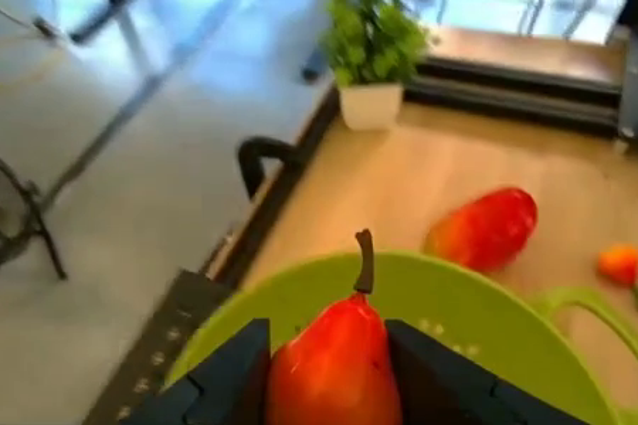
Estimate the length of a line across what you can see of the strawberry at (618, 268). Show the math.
True span ≈ 3.3 cm
Endpoints: (618, 245), (618, 284)
Span in pixels = 284 - 245 = 39 px
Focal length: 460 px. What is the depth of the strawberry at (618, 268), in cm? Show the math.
Distance from the camera = focal length · true span / span in pixels = 460 · 3.3 / 39 = 38.9 cm
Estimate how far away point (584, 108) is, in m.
0.509
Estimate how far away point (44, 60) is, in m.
2.364
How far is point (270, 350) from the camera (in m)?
0.093
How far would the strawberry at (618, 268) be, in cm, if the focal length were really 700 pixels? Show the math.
Distance from the camera = focal length · true span / span in pixels = 700 · 3.3 / 39 = 59.2 cm
